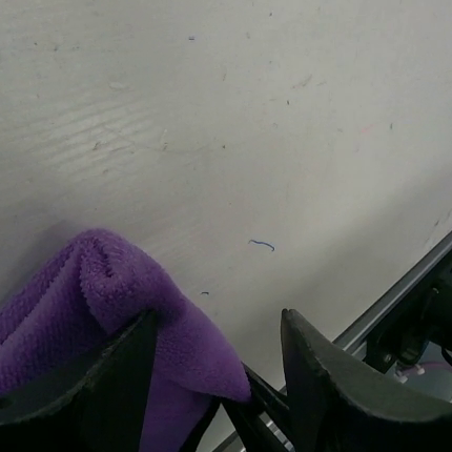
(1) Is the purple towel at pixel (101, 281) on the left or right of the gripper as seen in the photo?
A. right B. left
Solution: B
